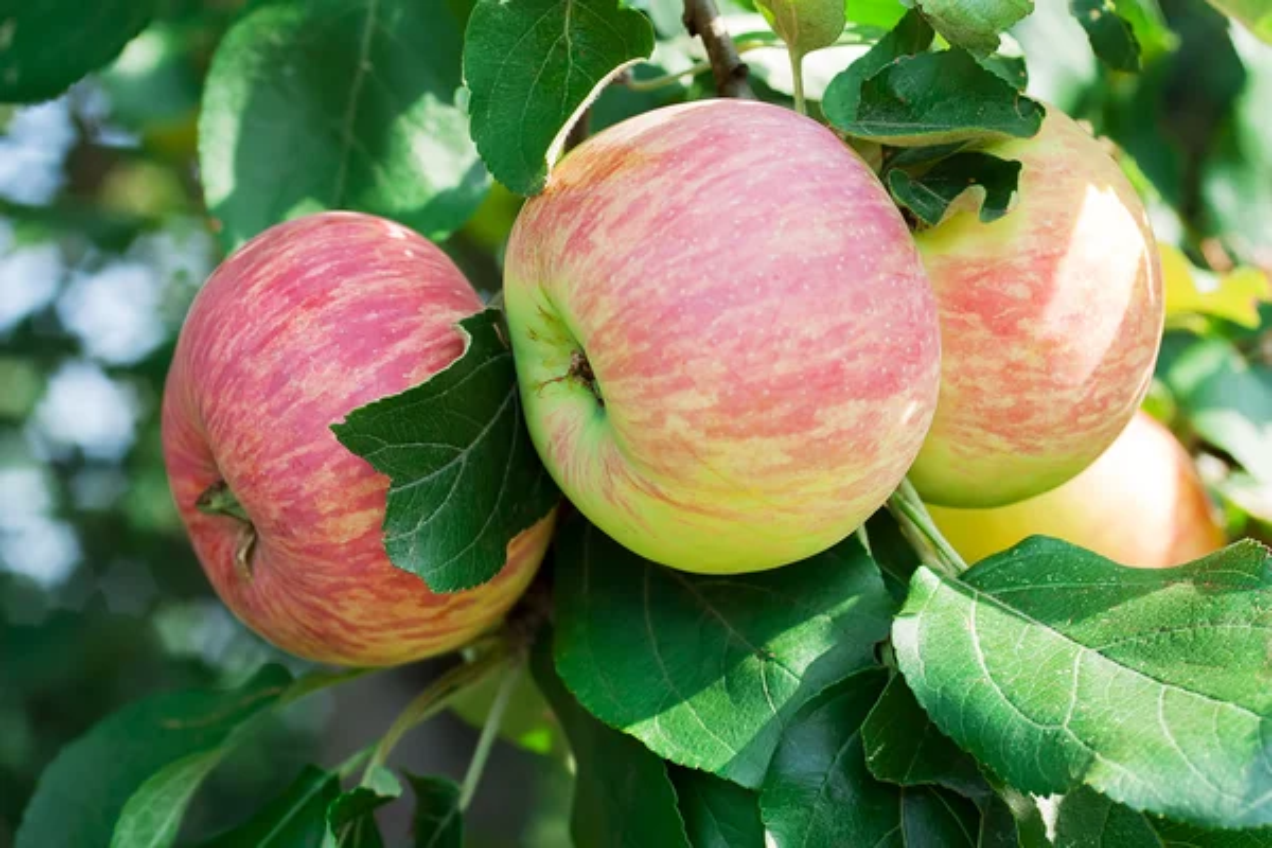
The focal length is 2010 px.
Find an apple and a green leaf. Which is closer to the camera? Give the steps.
Apple: pixel (721, 333), depth: about 31.4 cm
Green leaf: pixel (709, 643), depth: about 36.0 cm
Comparison: 31.4 < 36.0
Closer to the camera: apple
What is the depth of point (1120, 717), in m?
0.312
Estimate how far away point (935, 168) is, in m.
0.354
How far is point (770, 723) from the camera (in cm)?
34.6
